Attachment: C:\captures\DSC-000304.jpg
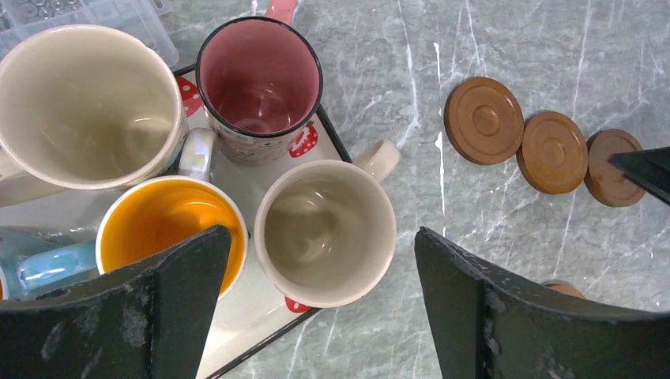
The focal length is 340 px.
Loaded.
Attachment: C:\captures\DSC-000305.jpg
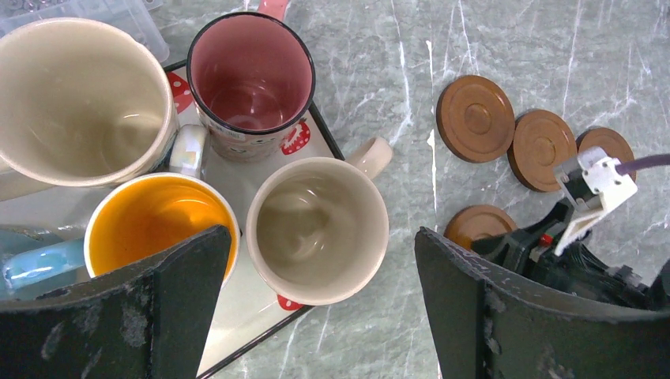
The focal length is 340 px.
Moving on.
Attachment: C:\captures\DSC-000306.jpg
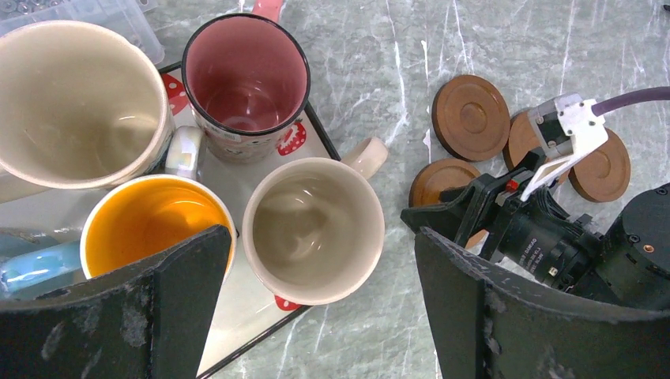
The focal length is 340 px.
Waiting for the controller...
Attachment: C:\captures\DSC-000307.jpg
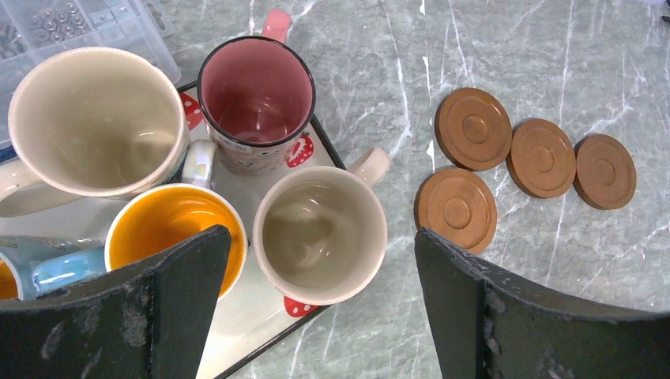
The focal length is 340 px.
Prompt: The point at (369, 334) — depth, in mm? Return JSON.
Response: {"estimate_mm": 371}

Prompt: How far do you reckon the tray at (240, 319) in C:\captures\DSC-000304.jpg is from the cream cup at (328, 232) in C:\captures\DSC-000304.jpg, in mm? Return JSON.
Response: {"estimate_mm": 118}

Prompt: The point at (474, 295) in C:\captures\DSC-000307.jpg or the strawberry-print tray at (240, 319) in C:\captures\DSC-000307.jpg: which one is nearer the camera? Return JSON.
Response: {"estimate": "point at (474, 295) in C:\\captures\\DSC-000307.jpg"}

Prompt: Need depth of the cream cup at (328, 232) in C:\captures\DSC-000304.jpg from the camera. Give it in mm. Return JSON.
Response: {"estimate_mm": 338}

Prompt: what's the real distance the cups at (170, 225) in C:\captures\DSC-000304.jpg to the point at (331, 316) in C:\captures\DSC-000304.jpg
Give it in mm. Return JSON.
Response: {"estimate_mm": 182}

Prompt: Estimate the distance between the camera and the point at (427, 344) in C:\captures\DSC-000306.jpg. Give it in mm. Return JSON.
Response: {"estimate_mm": 385}

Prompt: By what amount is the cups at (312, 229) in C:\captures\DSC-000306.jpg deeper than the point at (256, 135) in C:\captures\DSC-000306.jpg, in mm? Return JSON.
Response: {"estimate_mm": 110}

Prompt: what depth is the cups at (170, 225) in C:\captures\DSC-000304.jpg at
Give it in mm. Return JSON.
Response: {"estimate_mm": 307}

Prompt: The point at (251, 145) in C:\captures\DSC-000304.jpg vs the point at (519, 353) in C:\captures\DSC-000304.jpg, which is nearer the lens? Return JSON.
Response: {"estimate": "point at (519, 353) in C:\\captures\\DSC-000304.jpg"}

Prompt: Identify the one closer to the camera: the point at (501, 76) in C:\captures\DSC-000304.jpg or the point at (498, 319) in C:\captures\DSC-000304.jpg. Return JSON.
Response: {"estimate": "point at (498, 319) in C:\\captures\\DSC-000304.jpg"}

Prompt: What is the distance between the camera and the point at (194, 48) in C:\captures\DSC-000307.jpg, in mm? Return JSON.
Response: {"estimate_mm": 366}

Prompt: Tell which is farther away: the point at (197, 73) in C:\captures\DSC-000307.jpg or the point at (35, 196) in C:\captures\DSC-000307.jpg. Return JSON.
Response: {"estimate": "point at (197, 73) in C:\\captures\\DSC-000307.jpg"}

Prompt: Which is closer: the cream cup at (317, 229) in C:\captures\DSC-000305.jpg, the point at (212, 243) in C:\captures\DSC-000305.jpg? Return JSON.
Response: {"estimate": "point at (212, 243) in C:\\captures\\DSC-000305.jpg"}

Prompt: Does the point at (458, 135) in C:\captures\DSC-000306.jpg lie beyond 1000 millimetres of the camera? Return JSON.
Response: {"estimate": false}

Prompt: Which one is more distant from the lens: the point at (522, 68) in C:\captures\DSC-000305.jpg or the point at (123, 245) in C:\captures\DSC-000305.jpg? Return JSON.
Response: {"estimate": "point at (522, 68) in C:\\captures\\DSC-000305.jpg"}

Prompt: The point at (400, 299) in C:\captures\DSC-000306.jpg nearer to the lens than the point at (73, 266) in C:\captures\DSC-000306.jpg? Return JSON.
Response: {"estimate": false}

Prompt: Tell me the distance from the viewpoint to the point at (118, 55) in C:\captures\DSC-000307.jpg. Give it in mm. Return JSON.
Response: {"estimate_mm": 210}

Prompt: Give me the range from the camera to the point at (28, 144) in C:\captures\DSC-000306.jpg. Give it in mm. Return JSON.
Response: {"estimate_mm": 197}

